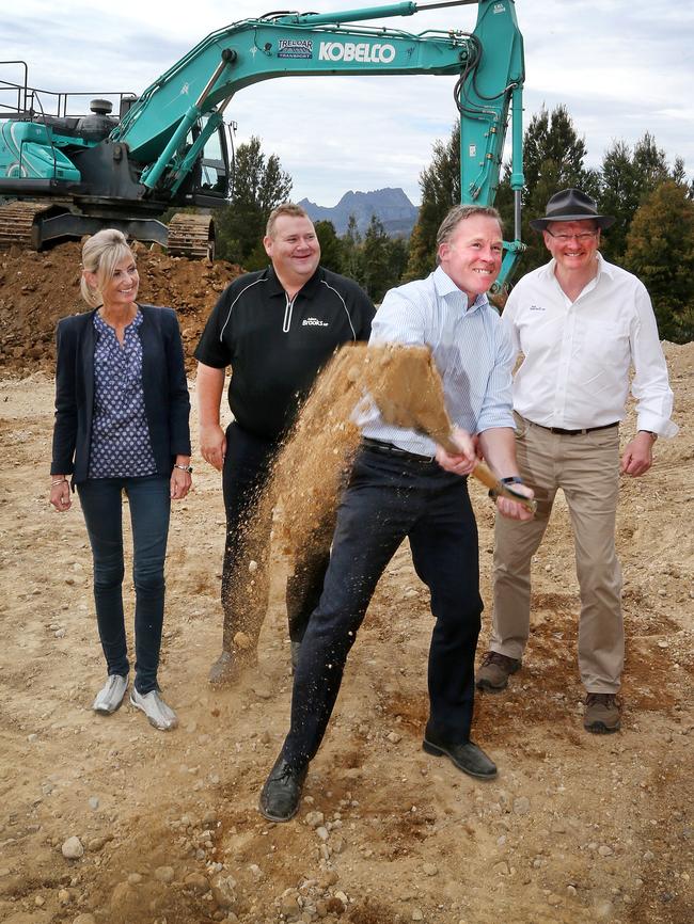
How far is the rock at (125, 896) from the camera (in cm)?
270.7
